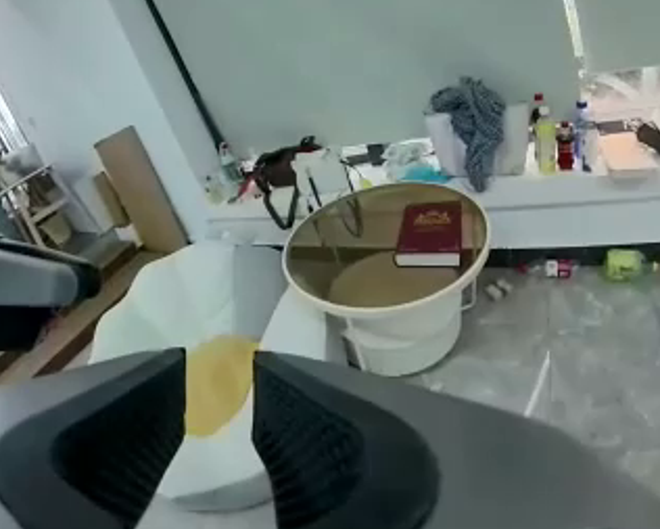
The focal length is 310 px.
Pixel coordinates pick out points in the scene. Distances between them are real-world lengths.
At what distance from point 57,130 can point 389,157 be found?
2604 millimetres

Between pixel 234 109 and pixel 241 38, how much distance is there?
388mm

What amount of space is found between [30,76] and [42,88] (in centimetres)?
22.4

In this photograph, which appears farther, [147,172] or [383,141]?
[147,172]

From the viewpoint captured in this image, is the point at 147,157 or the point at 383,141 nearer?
the point at 383,141

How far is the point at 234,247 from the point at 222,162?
0.726 m

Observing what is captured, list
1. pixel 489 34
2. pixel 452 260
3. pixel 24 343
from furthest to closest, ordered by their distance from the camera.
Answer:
pixel 489 34, pixel 452 260, pixel 24 343

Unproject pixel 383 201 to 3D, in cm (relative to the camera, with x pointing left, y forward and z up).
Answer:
(-21.8, 129.5, 24.3)

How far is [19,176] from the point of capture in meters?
1.556

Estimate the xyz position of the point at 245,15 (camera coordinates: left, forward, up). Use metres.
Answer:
(0.308, 1.138, 1.124)

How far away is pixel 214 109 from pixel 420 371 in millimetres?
1586

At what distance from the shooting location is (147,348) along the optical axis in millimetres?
1012

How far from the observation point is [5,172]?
1.460 m

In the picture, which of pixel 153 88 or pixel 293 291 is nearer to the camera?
pixel 293 291

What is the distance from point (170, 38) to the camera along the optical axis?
1.302 meters

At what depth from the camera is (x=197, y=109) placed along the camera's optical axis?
4.994ft

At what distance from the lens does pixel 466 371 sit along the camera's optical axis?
106.8 centimetres

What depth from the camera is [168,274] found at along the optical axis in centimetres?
112.2

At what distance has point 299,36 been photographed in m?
1.154

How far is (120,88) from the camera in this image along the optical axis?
134.2 cm

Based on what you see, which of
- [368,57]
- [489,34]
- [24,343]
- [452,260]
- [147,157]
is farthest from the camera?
[147,157]

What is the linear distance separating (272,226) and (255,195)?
7.49 inches

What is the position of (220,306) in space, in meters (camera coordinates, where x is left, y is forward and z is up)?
(0.398, 1.148, -0.167)
